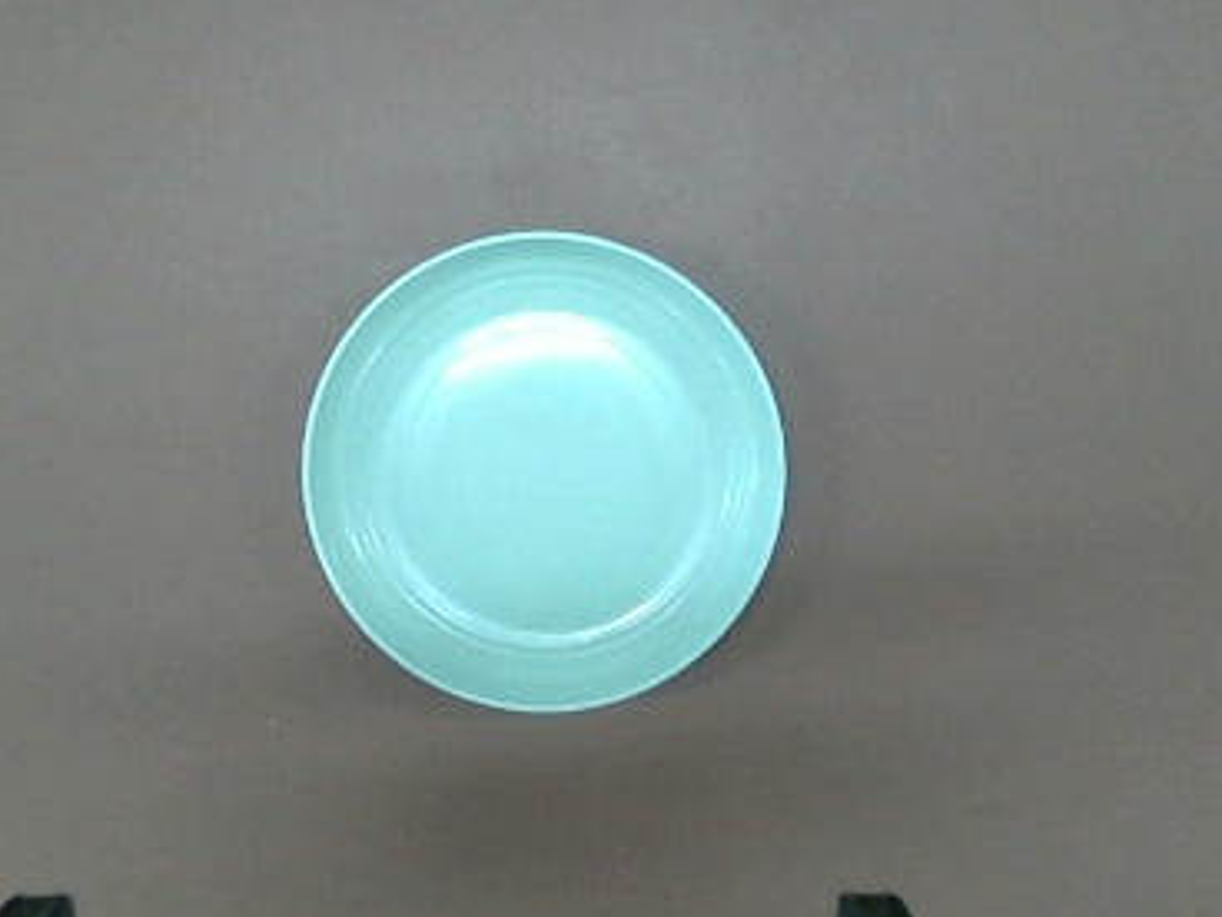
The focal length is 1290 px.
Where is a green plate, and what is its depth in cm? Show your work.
Pixel: (542, 446)
Edge pixels: (303, 471), (785, 471)
Size in pixels = 785 − 303 = 482 px
Real size ≈ 19.8 cm
Distance = focal length × real size / size in pixels = 1290 × 19.8 / 482 = 53.0 cm
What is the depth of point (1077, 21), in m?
0.534
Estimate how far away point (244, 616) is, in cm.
56.2
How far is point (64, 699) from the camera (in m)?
0.567
